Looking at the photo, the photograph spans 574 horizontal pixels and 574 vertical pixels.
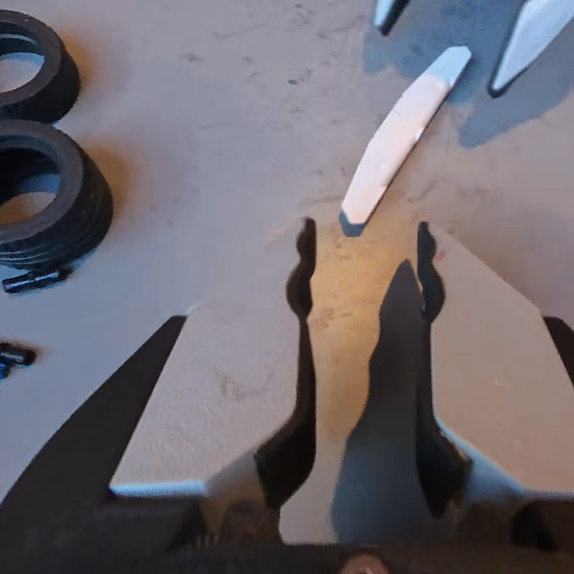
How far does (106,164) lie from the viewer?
17.6cm

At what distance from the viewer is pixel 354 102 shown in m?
0.183

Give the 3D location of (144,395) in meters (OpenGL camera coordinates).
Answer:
(-0.022, -0.018, -0.083)

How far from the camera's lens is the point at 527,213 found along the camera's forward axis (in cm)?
16.8

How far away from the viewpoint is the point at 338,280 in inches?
6.38

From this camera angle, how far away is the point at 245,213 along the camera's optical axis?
170 millimetres

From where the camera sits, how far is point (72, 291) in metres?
0.163

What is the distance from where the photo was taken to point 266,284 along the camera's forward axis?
10.6 centimetres

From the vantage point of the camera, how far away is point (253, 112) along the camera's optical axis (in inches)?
7.17
